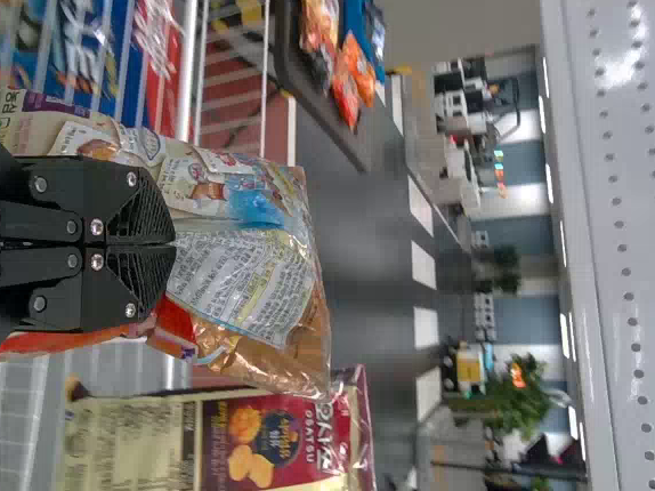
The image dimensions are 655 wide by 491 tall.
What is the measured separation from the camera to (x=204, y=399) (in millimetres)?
322

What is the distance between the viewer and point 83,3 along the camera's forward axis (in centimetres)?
41.6

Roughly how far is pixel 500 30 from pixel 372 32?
0.829 metres

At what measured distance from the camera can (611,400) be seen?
281mm

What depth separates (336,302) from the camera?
12.162ft

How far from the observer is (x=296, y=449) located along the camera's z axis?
329mm

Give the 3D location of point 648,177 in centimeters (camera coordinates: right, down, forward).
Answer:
(21.4, -4.5, 29.8)

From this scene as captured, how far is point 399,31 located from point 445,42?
0.824 ft

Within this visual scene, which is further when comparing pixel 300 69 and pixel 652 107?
pixel 300 69

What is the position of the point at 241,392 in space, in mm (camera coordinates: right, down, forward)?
(-63, 108, 331)

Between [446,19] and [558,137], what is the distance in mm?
2071

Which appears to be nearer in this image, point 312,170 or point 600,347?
point 600,347

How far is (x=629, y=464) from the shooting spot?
27.1 centimetres

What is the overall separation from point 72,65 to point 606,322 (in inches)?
19.19

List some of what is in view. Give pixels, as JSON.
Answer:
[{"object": "leafy plant", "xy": [515, 399]}]

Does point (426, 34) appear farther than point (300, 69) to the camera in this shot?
Yes

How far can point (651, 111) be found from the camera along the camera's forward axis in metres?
0.304

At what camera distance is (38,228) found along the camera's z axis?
0.108 m
